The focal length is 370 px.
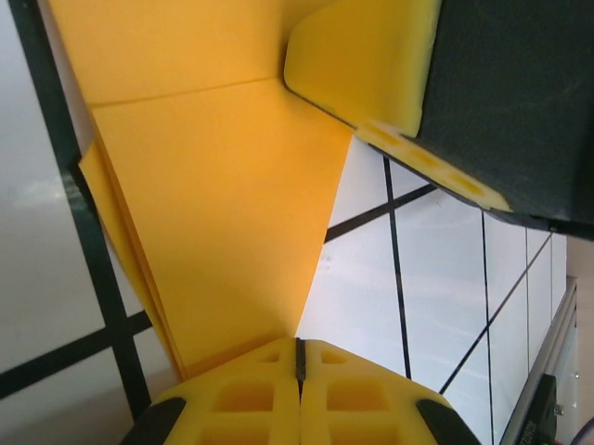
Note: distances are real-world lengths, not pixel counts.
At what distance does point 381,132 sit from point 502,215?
0.154 feet

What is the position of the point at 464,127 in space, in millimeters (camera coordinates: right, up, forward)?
(32, 18, 68)

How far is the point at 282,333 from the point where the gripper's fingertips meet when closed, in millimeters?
8

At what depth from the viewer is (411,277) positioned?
0.495 ft

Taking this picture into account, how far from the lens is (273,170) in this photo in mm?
92

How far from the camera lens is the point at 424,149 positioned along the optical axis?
74 mm

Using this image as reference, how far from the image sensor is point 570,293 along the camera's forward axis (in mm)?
478

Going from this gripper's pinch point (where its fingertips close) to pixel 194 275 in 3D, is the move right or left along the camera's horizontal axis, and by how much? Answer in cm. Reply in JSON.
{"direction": "left", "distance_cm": 2.3}

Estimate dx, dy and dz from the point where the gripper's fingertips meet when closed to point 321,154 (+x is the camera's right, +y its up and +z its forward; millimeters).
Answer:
(6, 54, 12)

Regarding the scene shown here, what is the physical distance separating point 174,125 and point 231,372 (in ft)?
0.166

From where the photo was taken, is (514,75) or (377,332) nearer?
(514,75)

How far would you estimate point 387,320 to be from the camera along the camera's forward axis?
13.8cm

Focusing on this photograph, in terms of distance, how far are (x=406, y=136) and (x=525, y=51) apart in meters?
0.025

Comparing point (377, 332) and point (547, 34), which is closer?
point (547, 34)

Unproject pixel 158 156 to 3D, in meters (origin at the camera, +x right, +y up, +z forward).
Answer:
(-0.026, 0.013, 0.070)

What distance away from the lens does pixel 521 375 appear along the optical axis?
300 mm

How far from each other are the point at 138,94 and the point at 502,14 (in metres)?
0.067

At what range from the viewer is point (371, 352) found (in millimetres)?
131

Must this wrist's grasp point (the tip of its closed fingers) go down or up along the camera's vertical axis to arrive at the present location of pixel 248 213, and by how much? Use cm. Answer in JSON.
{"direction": "up", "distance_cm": 3.7}

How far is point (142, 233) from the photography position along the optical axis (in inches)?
2.72

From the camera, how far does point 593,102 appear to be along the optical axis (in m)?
0.065

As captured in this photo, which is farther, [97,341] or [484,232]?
[484,232]

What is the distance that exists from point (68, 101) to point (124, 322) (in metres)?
0.040

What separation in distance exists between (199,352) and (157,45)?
63 mm

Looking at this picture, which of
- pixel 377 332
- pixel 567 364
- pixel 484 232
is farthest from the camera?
pixel 567 364

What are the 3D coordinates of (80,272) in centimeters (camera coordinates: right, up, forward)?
(-3.7, -0.8, 6.3)

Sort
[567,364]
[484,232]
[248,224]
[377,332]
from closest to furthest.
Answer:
[248,224] < [377,332] < [484,232] < [567,364]
